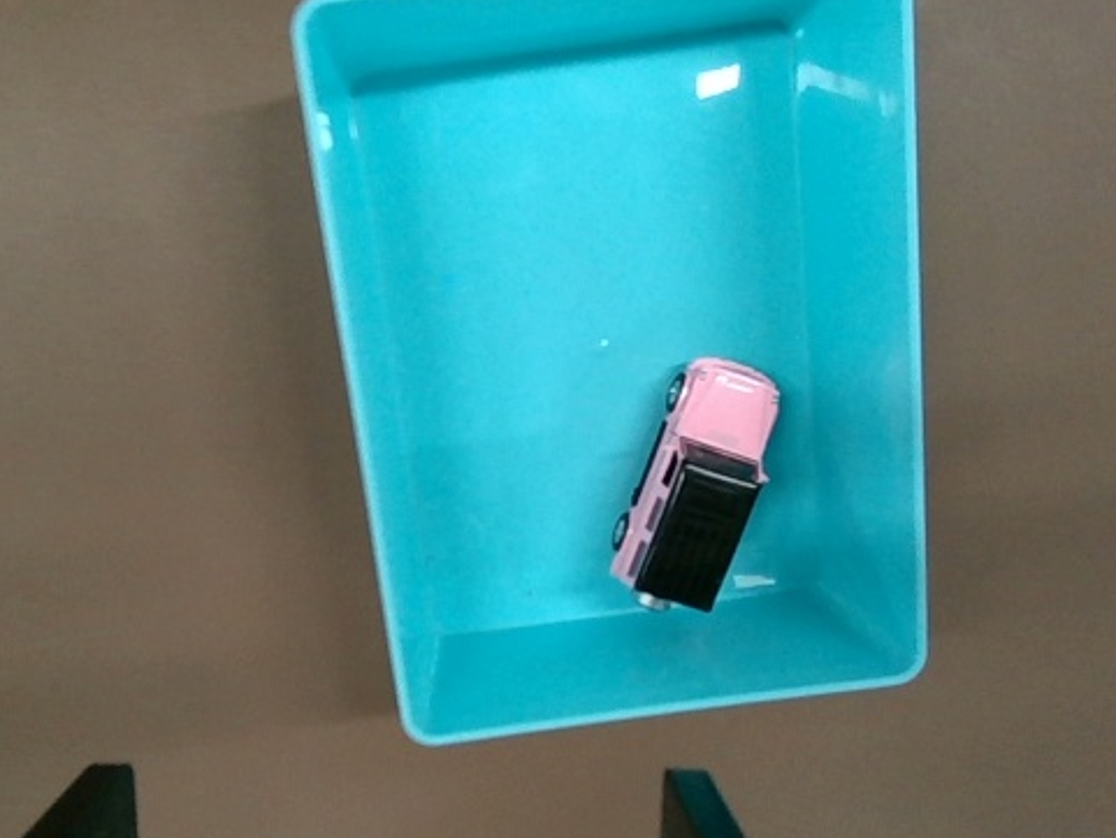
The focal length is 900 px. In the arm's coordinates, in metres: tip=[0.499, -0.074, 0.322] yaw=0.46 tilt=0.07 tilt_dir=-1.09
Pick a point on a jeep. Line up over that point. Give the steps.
Jeep: pixel (697, 486)
Spot straight below the gripper: (439, 462)
Gap right in the picture: about 0.126 m
Gap up in the picture: about -0.004 m
Picture right, in the arm's axes = (cos(yaw), sin(yaw)) = (cos(0.46), sin(0.46)) = (0.896, 0.444)
Picture up, in the arm's axes = (-sin(yaw), cos(yaw)) = (-0.444, 0.896)
Move = gap right * picture right + gap up * picture up = 0.126 * (0.896, 0.444) + (-0.004) * (-0.444, 0.896) = (0.115, 0.052) m
Goal = tip + move = (0.499, -0.074) + (0.115, 0.052) = (0.614, -0.022) m
Distance to move = sqrt(0.115^2 + 0.052^2) = 0.126 m
Lined up before the move (within 0.02 m)? 0.126 >= 0.02, so no
